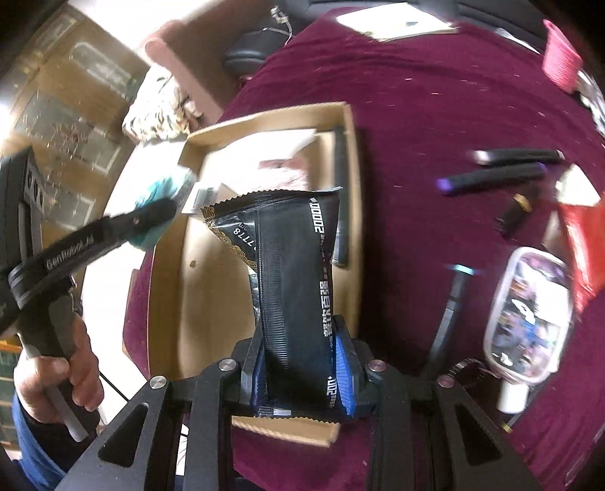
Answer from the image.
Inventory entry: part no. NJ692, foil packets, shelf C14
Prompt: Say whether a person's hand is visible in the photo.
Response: Yes, a hand is visible at the left.

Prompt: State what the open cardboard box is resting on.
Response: The cardboard box is on a table covered with a dark purple-red cloth.

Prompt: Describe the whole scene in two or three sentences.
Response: A black gripper holds a shiny black packet above an open cardboard box on a table covered with a dark purple-red cloth. Several pens or markers, a clear-topped case and a pink container lie on the right side of the table. At the left, a person's hand grips a black handle, with wooden doors in the background.

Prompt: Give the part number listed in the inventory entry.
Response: NJ692

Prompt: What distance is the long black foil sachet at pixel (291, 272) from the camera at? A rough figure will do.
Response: Approximately 10 centimeters

